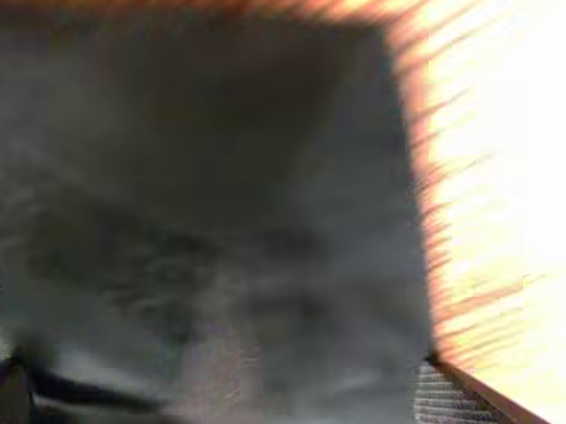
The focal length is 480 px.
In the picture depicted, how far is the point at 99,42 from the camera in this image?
0.234 feet

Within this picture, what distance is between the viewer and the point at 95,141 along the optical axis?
0.258ft

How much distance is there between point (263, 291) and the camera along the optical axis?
93mm

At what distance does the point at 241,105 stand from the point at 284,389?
0.206ft

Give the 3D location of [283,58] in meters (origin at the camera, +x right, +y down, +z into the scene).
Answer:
(0.000, -0.023, 0.073)

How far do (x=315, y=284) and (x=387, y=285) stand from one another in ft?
0.044

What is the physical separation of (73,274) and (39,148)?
2.6 centimetres

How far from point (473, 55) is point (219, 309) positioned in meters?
0.063

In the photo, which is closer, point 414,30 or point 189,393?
point 414,30

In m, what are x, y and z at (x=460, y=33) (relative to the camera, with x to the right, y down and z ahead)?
(0.026, -0.026, 0.072)

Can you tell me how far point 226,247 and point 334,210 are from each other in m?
0.021

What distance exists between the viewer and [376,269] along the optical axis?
0.295 feet

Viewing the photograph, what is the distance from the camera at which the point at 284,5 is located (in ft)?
0.228

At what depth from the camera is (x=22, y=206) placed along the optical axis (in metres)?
0.084

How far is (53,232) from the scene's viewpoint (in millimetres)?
87

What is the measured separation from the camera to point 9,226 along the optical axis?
0.284ft

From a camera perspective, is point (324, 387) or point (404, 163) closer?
point (404, 163)

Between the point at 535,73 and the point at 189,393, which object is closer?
the point at 535,73

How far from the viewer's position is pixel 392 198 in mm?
83

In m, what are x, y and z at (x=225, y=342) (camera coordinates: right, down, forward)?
(-0.012, 0.027, 0.099)

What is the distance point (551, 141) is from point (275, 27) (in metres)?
0.047
